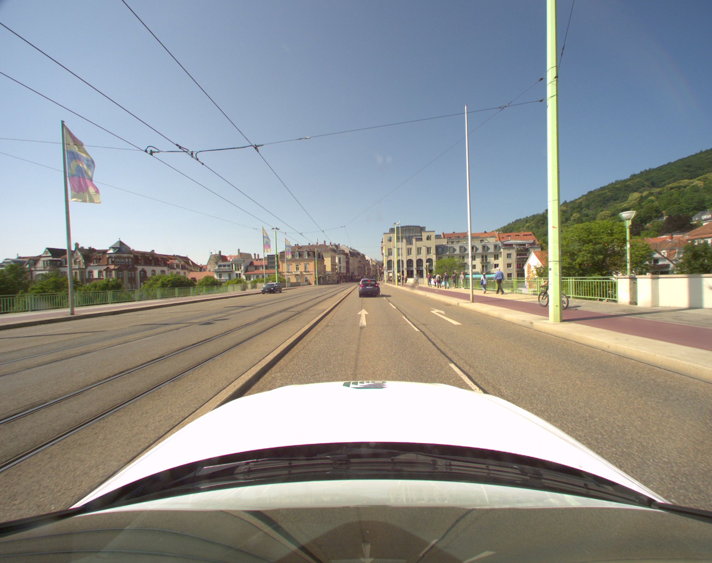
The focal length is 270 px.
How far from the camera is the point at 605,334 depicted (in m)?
5.82

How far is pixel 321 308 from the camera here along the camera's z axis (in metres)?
13.0

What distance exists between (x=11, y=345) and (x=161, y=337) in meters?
4.37

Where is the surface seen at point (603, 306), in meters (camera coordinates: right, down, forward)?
(8.99, 0.96, 9.89)

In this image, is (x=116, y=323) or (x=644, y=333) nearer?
(x=644, y=333)

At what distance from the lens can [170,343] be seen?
20.8ft

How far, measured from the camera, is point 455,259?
70770 mm

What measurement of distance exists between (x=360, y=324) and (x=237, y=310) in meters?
7.90

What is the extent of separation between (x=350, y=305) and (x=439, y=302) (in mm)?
5529

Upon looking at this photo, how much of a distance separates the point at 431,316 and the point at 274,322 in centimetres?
582

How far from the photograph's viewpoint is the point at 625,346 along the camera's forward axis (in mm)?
4938

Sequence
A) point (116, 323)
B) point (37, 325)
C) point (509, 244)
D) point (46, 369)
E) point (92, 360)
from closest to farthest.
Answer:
point (46, 369)
point (92, 360)
point (116, 323)
point (37, 325)
point (509, 244)

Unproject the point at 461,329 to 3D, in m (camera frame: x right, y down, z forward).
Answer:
(2.92, 1.41, 7.76)

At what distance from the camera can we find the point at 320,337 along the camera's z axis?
22.9ft

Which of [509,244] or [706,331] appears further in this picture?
[509,244]

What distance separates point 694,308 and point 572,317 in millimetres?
4331

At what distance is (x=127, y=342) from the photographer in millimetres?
6872

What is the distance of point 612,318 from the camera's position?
7488 millimetres

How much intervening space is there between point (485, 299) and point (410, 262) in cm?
6474

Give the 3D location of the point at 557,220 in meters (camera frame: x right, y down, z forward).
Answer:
(5.52, -1.64, 7.49)

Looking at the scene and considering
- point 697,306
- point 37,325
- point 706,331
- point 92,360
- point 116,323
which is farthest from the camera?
point 37,325

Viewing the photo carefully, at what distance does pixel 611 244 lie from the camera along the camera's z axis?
123 ft

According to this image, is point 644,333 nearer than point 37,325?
Yes
